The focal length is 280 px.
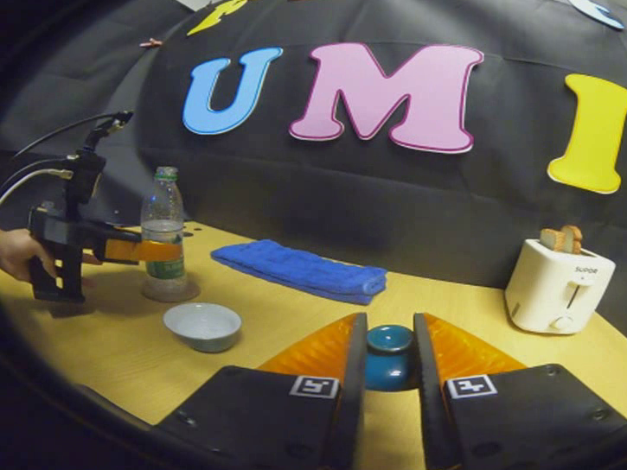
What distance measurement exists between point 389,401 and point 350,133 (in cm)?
52.7

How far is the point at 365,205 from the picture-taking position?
0.56m

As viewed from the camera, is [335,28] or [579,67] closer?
[579,67]

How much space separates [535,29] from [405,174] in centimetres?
53.4

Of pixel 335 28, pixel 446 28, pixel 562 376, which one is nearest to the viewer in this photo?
pixel 562 376

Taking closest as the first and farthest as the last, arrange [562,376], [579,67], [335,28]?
[562,376] < [579,67] < [335,28]

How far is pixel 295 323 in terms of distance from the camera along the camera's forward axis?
0.36 meters

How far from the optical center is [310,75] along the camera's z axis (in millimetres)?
565

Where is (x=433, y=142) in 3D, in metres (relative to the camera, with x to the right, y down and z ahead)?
(0.217, -0.198, 0.452)

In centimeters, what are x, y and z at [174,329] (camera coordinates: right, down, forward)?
(-15.7, 11.3, 25.4)

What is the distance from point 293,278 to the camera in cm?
49.4

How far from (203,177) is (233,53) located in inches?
17.70

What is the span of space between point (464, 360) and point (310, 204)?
560mm

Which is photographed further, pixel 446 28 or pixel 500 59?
pixel 446 28

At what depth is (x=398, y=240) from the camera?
1.803 feet

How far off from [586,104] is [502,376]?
1.964 feet

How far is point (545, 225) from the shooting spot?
376mm

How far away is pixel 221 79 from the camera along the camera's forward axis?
69.0cm

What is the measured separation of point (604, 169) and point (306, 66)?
719mm

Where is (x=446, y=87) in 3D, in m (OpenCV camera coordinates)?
(0.242, -0.330, 0.421)

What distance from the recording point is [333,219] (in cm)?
60.7

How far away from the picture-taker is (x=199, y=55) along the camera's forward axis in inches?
29.60
